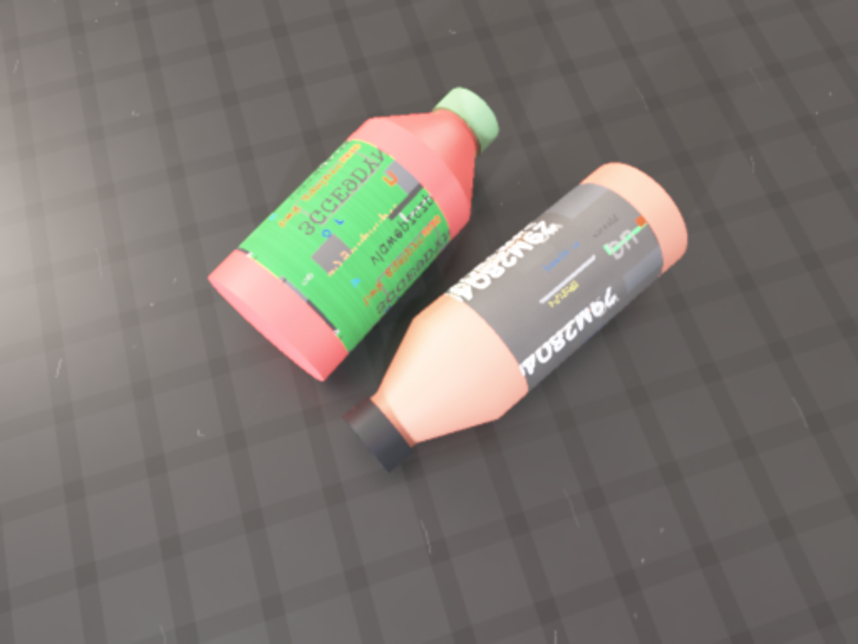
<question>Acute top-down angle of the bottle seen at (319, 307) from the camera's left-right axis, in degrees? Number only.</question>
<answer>50</answer>
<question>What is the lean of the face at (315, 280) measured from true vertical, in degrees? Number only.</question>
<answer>67</answer>
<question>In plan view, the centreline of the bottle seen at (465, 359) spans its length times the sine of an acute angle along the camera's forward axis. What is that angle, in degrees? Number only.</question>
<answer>41</answer>
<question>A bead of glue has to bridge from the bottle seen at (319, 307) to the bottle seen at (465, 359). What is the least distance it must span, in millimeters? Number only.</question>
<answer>12</answer>
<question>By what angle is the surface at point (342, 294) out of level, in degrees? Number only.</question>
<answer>44</answer>
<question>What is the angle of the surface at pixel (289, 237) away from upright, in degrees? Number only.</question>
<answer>76</answer>
